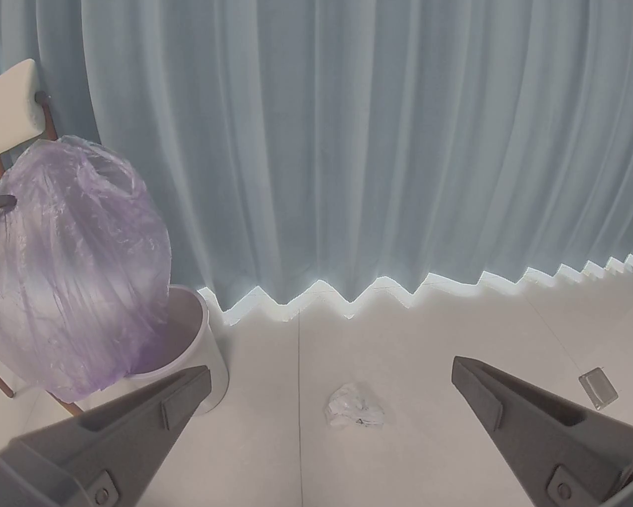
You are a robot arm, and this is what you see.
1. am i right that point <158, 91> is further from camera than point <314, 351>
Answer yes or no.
no
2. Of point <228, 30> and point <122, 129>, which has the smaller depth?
point <228, 30>
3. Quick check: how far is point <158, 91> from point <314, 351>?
68.2 cm
